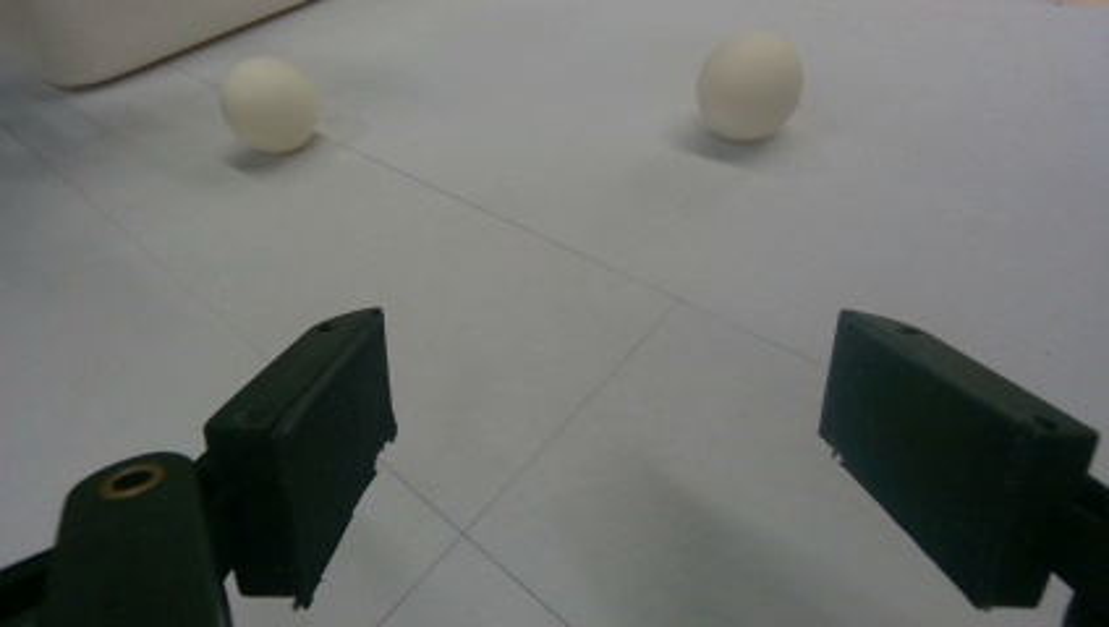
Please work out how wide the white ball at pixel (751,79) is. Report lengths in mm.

38mm

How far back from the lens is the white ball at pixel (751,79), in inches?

8.1in

